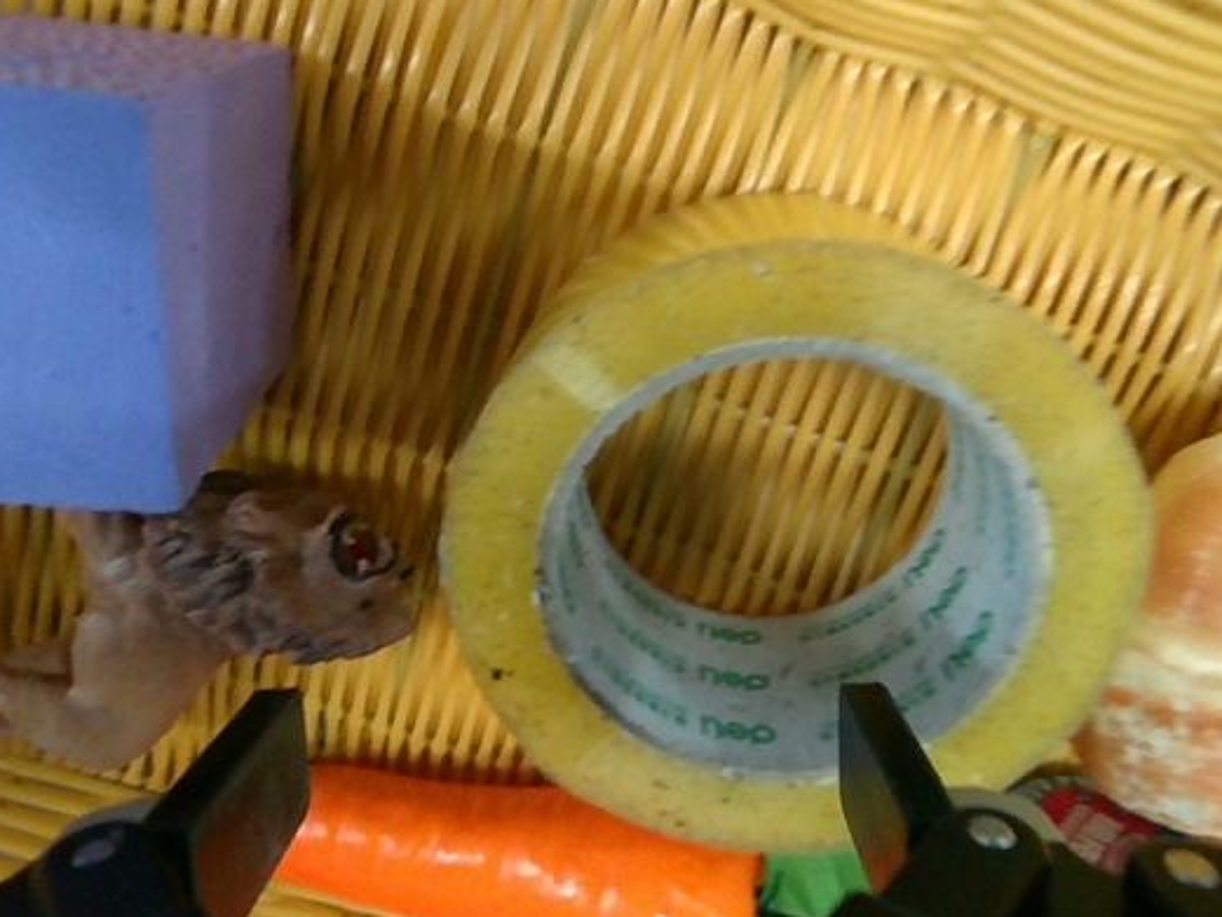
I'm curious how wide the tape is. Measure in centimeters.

Side to side, the width of the tape is about 11.3 centimetres.

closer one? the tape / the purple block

Weighing the tape against the purple block for camera distance, the nearer is the purple block.

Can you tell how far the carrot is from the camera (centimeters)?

Relative to the camera, the carrot sits at a depth of 19.6 centimetres.

